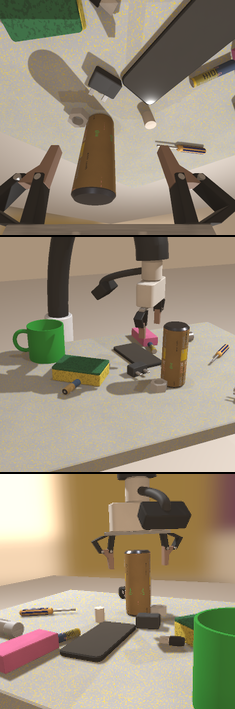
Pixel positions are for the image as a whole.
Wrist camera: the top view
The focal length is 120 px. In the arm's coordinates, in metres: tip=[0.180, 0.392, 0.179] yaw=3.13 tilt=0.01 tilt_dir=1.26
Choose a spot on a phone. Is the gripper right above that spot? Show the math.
Phone: at (187, 43)
Going straight down, the gripper lands at: (110, 94)
Error right in the image ≈ 0.090 m
Error up in the image ≈ 0.072 m
Image right, in the arm's axes = (cos(yaw), sin(yaw)) = (cos(3.13), sin(3.13)) = (-1.000, 0.012)
Image up, in the arm's axes = (-sin(yaw), cos(yaw)) = (-0.012, -1.000)
Move = error right × image right + error up × image up = 0.090 × (-1.000, 0.012) + 0.072 × (-0.012, -1.000) = (-0.091, -0.071) m
New position = tip + move = (0.180, 0.392) + (-0.091, -0.071) = (0.089, 0.321) m
Length of the move = √((-0.091)² + (-0.071)²) = 0.115 m
Lined up (within 0.02 m)? 0.115 ≥ 0.02, so no
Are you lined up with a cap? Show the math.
Cap: at (149, 120)
Going straight down, the gripper lands at: (110, 94)
Error right in the image ≈ 0.065 m
Error up in the image ≈ -0.033 m
Image right, in the arm's axes = (cos(yaw), sin(yaw)) = (cos(3.13), sin(3.13)) = (-1.000, 0.012)
Image up, in the arm's axes = (-sin(yaw), cos(yaw)) = (-0.012, -1.000)
Move = error right × image right + error up × image up = 0.065 × (-1.000, 0.012) + (-0.033) × (-0.012, -1.000) = (-0.065, 0.034) m
New position = tip + move = (0.180, 0.392) + (-0.065, 0.034) = (0.115, 0.426) m
Length of the move = √((-0.065)² + 0.034²) = 0.073 m
Lined up (within 0.02 m)? 0.073 ≥ 0.02, so no
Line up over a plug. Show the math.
Plug: at (104, 84)
Going straight down, the gripper lands at: (110, 94)
Error right in the image ≈ -0.008 m
Error up in the image ≈ 0.029 m
Image right, in the arm's axes = (cos(yaw), sin(yaw)) = (cos(3.13), sin(3.13)) = (-1.000, 0.012)
Image up, in the arm's axes = (-sin(yaw), cos(yaw)) = (-0.012, -1.000)
Move = error right × image right + error up × image up = -0.008 × (-1.000, 0.012) + 0.029 × (-0.012, -1.000) = (0.008, -0.029) m
New position = tip + move = (0.180, 0.392) + (0.008, -0.029) = (0.188, 0.363) m
Length of the move = √(0.008² + (-0.029)²) = 0.030 m
Already lined up (within 0.02 m)? 0.030 ≥ 0.02, so no
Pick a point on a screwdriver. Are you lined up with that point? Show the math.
Screwdriver: at (188, 149)
Going straight down, the gripper lands at: (110, 94)
Error right in the image ≈ 0.181 m
Error up in the image ≈ -0.130 m
Image right, in the arm's axes = (cos(yaw), sin(yaw)) = (cos(3.13), sin(3.13)) = (-1.000, 0.012)
Image up, in the arm's axes = (-sin(yaw), cos(yaw)) = (-0.012, -1.000)
Move = error right × image right + error up × image up = 0.181 × (-1.000, 0.012) + (-0.130) × (-0.012, -1.000) = (-0.179, 0.132) m
New position = tip + move = (0.180, 0.392) + (-0.179, 0.132) = (0.001, 0.524) m
Length of the move = √((-0.179)² + 0.132²) = 0.222 m
Lined up (within 0.02 m)? 0.222 ≥ 0.02, so no
